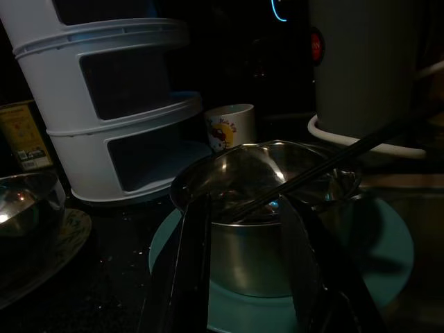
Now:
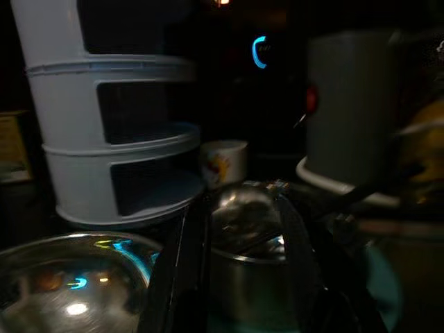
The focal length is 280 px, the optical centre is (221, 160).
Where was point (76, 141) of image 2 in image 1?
[71, 120]
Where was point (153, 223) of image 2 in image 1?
[160, 196]
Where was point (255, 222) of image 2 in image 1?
[255, 186]
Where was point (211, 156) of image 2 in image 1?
[215, 122]
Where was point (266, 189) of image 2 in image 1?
[265, 151]
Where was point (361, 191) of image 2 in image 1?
[366, 142]
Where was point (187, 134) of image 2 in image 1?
[186, 102]
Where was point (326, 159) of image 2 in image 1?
[337, 112]
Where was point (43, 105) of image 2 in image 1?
[35, 88]
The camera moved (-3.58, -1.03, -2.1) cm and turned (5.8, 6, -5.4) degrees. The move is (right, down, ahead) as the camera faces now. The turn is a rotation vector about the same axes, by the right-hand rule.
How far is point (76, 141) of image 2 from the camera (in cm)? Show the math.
Same point in image 1: (71, 120)
Lens distortion: small
Corrected for the turn = (71, 120) rotated by (-5.8, -6, 5.4) degrees = (37, 131)
Disparity in x = 37 - 76 = -39 px
Pixels from centre = 37 - 221 = -184 px
Depth = (focal length * move right - pixels from centre * move ahead) / disparity = (280 * (-3.58) - (-184) * (-2.1)) / (-39) = (-1002.4 - 386.4) / (-39) = -1388.8 / (-39) = 35.6 cm
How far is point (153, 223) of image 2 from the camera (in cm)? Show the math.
Same point in image 1: (160, 196)
Lens distortion: small
Corrected for the turn = (160, 196) rotated by (-5.8, -6, 5.4) degrees = (122, 219)
Disparity in x = 122 - 153 = -31 px
Pixels from centre = 122 - 221 = -99 px
Depth = (focal length * move right - pixels from centre * move ahead) / disparity = (280 * (-3.58) - (-99) * (-2.1)) / (-31) = (-1002.4 - 207.9) / (-31) = -1210.3 / (-31) = 39.0 cm
